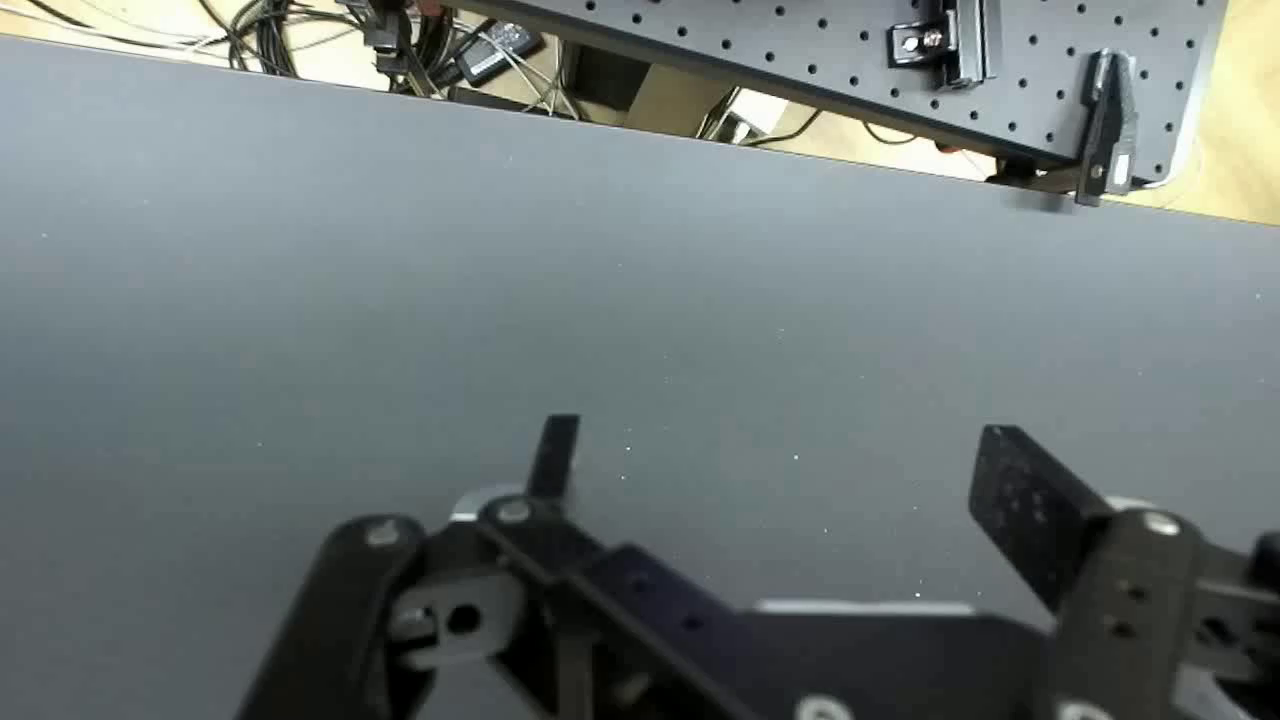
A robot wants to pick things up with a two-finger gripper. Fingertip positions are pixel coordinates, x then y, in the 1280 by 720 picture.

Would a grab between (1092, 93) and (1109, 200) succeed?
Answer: No

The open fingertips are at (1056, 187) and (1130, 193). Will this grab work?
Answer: Yes

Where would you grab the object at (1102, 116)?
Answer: [[1061, 127], [1142, 147]]

